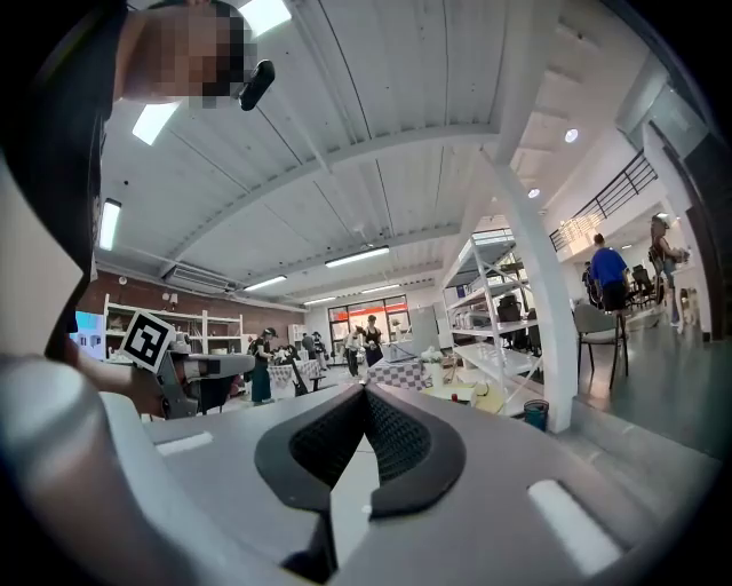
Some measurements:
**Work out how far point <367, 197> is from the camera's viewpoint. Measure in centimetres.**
208.9cm

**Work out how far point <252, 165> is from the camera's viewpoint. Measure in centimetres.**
129.4cm

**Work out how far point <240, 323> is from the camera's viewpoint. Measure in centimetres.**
379.1cm

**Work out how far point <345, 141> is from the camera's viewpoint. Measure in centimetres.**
128.9cm

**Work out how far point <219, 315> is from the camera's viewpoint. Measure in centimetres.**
374.5cm

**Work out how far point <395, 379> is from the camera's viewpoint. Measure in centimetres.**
193.9cm

